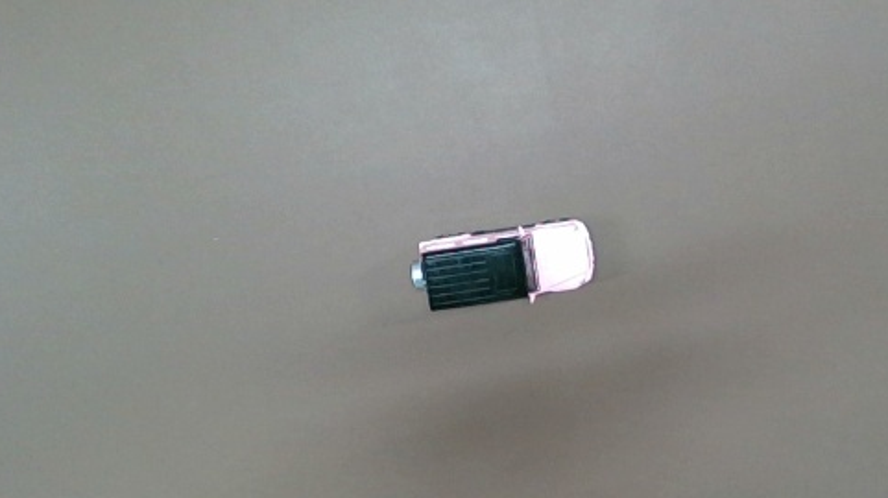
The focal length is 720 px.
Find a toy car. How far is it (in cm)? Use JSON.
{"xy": [530, 262], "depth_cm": 51.6}
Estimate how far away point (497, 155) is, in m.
0.54
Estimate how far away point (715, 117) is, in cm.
53.9
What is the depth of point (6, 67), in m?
0.51
